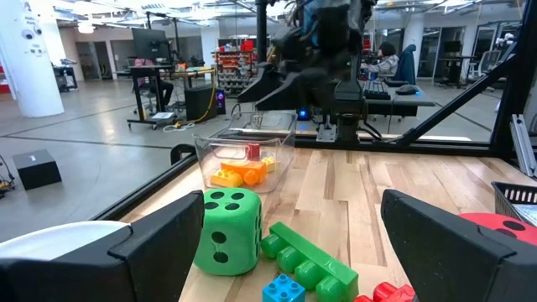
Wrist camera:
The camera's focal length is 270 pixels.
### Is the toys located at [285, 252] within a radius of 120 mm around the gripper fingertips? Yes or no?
no

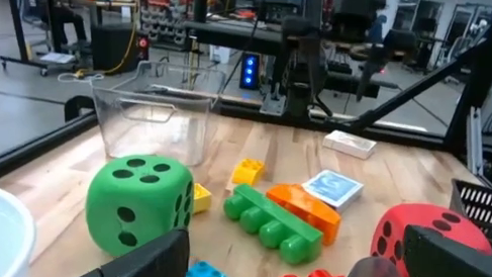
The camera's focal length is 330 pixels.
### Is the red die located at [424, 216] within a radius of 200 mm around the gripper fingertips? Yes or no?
no

